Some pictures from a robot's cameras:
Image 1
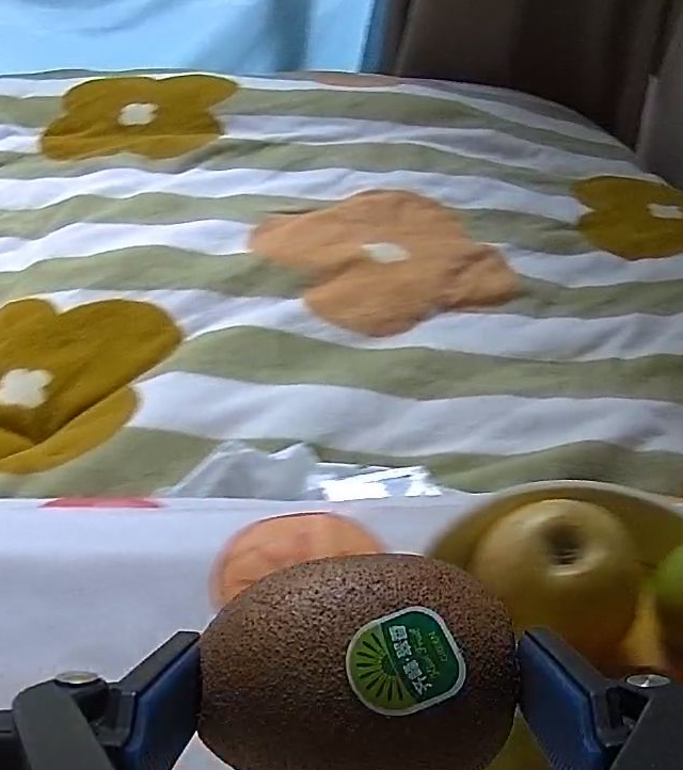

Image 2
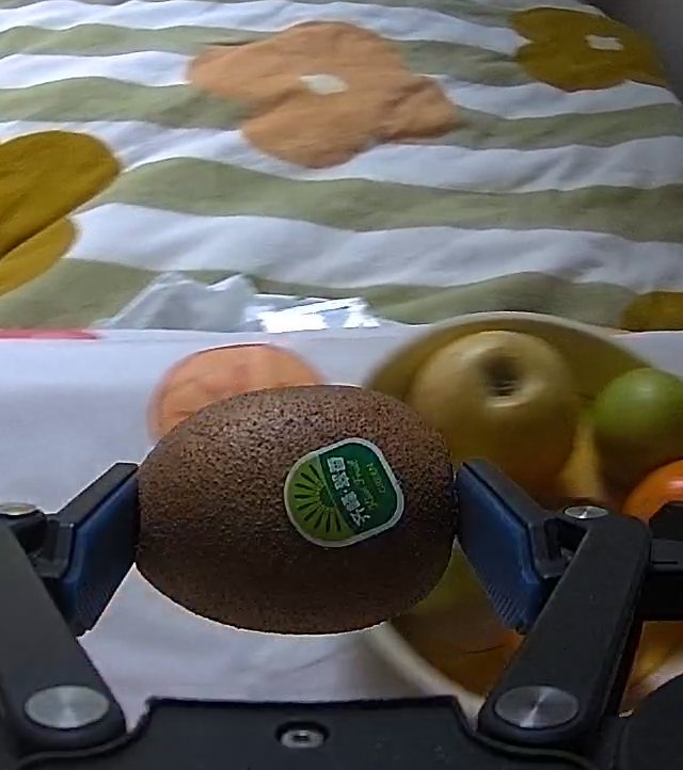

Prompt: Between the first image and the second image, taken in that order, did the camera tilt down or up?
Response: Down.

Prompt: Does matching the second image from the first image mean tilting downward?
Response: Yes.

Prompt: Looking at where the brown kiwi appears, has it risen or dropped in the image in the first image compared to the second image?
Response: Dropped.

